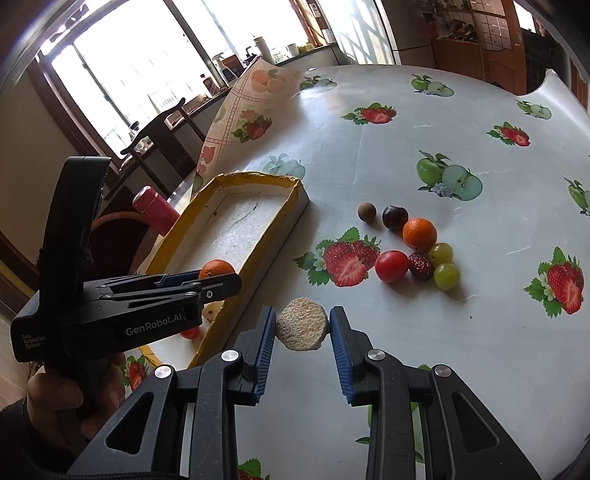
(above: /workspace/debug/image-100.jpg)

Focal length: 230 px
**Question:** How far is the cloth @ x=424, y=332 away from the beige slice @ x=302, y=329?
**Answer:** 0.119 m

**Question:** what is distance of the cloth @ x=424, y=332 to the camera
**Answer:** 0.165 m

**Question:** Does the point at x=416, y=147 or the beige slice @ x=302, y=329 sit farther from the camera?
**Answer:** the point at x=416, y=147

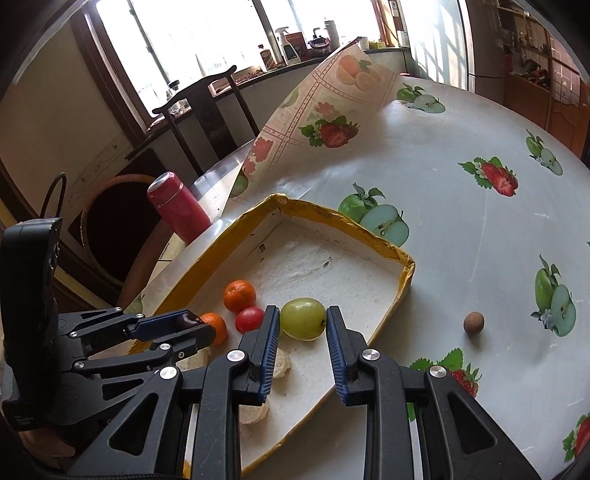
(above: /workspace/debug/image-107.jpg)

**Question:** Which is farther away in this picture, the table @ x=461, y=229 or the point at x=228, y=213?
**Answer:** the point at x=228, y=213

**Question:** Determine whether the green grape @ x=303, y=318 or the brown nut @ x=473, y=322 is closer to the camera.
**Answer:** the green grape

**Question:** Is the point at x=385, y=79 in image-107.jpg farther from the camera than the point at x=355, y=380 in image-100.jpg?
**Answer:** yes

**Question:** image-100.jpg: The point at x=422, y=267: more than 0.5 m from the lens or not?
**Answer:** no

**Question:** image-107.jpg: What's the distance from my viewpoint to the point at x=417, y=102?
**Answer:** 0.291 m

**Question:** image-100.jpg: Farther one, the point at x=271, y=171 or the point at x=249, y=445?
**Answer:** the point at x=271, y=171

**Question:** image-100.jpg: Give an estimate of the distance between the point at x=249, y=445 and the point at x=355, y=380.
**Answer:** 0.176 m

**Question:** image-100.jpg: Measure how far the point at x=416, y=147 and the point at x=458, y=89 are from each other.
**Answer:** 0.251 m

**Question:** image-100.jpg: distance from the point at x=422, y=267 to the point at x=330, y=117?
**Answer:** 0.316 m

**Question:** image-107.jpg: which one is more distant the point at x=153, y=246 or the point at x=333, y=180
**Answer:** the point at x=153, y=246

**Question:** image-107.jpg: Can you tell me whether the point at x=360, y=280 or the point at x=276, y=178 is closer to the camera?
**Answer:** the point at x=360, y=280

